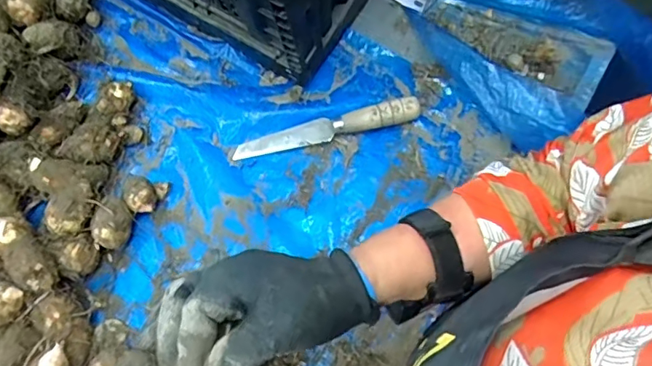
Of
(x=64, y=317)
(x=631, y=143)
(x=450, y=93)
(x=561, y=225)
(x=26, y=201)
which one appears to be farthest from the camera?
(x=450, y=93)

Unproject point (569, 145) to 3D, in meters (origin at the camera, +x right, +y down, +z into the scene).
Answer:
(0.167, -0.025, 0.352)

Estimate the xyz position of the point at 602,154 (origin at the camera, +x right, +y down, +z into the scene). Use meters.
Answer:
(0.171, -0.017, 0.316)

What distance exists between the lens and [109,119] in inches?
22.16

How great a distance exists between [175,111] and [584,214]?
43.1 cm

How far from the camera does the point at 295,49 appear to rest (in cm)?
50.4

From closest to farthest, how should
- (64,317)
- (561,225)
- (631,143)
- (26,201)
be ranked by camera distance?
(631,143)
(561,225)
(64,317)
(26,201)

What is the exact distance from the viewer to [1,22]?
544 millimetres

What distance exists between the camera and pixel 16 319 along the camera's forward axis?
0.458m

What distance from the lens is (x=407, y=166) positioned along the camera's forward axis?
1.840 ft

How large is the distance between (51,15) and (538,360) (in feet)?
1.965

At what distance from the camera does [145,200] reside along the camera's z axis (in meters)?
0.520

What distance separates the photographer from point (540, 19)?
619 millimetres

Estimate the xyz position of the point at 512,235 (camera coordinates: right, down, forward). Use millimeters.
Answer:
(129, 36, 354)

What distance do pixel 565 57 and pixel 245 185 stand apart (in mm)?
401

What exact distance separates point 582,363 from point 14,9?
617 millimetres

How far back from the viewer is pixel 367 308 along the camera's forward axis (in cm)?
32.8

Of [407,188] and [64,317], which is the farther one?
[407,188]

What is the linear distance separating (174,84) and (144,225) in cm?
16.7

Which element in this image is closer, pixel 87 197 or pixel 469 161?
pixel 87 197

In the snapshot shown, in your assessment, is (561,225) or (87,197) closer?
(561,225)

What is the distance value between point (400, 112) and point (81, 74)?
1.214ft

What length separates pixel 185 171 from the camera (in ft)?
1.826
